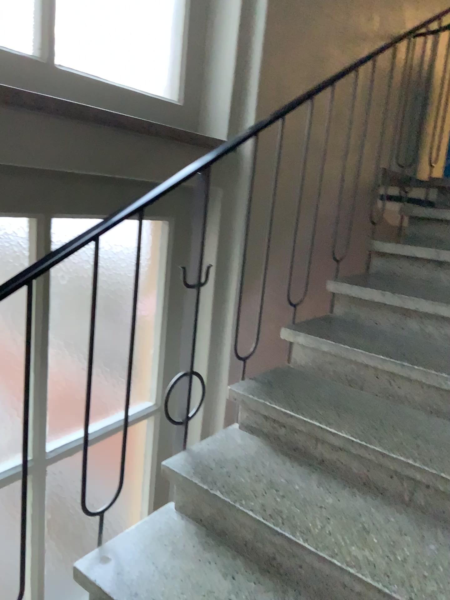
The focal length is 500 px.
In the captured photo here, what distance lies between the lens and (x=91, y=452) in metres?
1.49

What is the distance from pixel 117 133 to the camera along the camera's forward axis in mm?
1493

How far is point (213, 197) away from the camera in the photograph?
204 cm

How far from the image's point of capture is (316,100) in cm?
245

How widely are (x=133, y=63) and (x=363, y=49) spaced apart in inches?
60.6

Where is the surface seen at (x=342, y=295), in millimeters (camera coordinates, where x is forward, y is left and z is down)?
(2133, -504, 8)

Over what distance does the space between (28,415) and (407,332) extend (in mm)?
1396

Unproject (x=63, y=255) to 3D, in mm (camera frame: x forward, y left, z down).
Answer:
(1250, 402, -95)

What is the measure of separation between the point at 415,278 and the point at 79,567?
168 centimetres

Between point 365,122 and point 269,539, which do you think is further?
point 365,122

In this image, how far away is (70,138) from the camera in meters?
1.37

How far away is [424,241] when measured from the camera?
245cm

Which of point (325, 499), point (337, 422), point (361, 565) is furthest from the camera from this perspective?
point (337, 422)

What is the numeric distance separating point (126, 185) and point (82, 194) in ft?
0.63

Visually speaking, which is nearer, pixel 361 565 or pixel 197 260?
pixel 361 565

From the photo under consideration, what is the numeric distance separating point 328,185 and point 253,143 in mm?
642

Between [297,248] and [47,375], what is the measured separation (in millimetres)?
1325

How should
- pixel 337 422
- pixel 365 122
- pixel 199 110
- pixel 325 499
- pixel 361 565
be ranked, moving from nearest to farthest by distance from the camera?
pixel 361 565 < pixel 325 499 < pixel 337 422 < pixel 199 110 < pixel 365 122

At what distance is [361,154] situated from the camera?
263 centimetres

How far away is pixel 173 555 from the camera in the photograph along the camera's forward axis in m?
1.38

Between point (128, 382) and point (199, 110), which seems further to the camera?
point (199, 110)

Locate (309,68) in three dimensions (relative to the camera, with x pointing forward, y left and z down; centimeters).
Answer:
(228, -39, -103)

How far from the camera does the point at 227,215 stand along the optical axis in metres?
2.11
